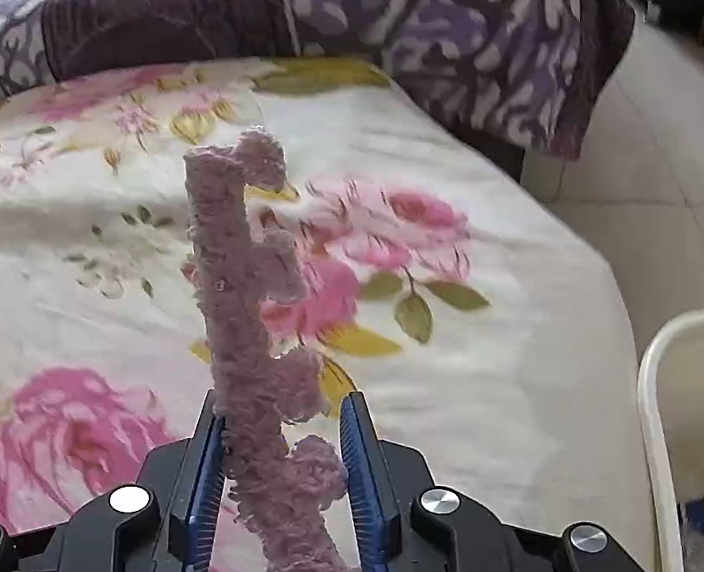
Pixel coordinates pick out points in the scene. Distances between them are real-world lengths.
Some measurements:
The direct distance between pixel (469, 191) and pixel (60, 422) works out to 255 mm.
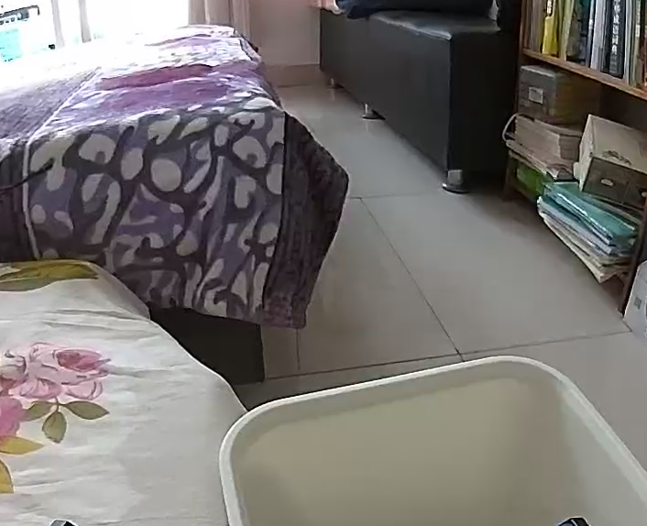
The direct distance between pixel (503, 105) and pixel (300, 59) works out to 1535 mm.
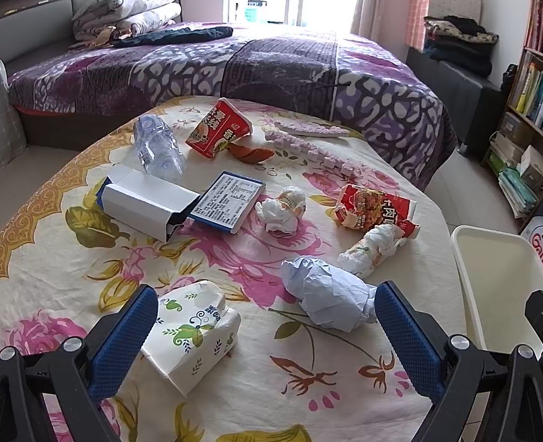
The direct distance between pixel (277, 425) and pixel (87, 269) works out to 240 mm.
